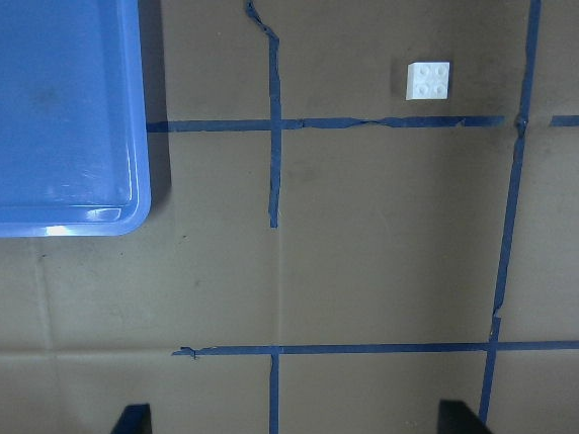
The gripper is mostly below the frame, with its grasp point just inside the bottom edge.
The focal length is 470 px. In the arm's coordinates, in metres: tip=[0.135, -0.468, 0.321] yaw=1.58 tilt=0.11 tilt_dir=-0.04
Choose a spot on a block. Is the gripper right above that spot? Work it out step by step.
Block: at (427, 83)
Where the gripper would land: (271, 234)
Gap right in the picture ≈ 0.142 m
Gap up in the picture ≈ 0.144 m
Picture right, in the arm's axes = (cos(yaw), sin(yaw)) = (cos(1.58), sin(1.58)) = (-0.009, 1.000)
Picture up, in the arm's axes = (-sin(yaw), cos(yaw)) = (-1.000, -0.009)
Move = gap right × picture right + gap up × picture up = 0.142 × (-0.009, 1.000) + 0.144 × (-1.000, -0.009) = (-0.145, 0.141) m
New position = tip + move = (0.135, -0.468) + (-0.145, 0.141) = (-0.010, -0.327) m
Length of the move = √((-0.145)² + 0.141²) = 0.202 m
Lined up (within 0.02 m)? 0.202 ≥ 0.02, so no
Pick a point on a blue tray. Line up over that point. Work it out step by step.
Blue tray: at (39, 137)
Where the gripper would land: (271, 234)
Gap right in the picture ≈ -0.223 m
Gap up in the picture ≈ 0.101 m
Picture right, in the arm's axes = (cos(yaw), sin(yaw)) = (cos(1.58), sin(1.58)) = (-0.009, 1.000)
Picture up, in the arm's axes = (-sin(yaw), cos(yaw)) = (-1.000, -0.009)
Move = gap right × picture right + gap up × picture up = -0.223 × (-0.009, 1.000) + 0.101 × (-1.000, -0.009) = (-0.099, -0.224) m
New position = tip + move = (0.135, -0.468) + (-0.099, -0.224) = (0.036, -0.692) m
Length of the move = √((-0.099)² + (-0.224)²) = 0.245 m
Lined up before the move (within 0.02 m)? 0.245 ≥ 0.02, so no
